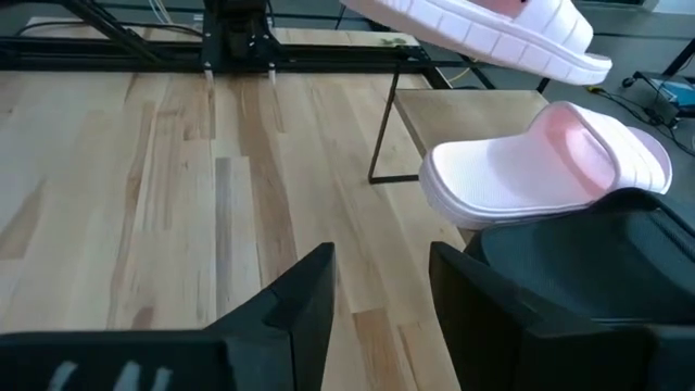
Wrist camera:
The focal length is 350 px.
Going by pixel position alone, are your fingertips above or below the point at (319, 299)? The fingertips appear above the point at (319, 299) in the picture.
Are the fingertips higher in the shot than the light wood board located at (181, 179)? No.
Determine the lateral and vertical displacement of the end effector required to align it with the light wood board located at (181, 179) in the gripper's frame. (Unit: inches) It's 9.1 in to the left and 3.2 in down.
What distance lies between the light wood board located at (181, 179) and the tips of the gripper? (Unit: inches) Around 16.1 in, I'd say.
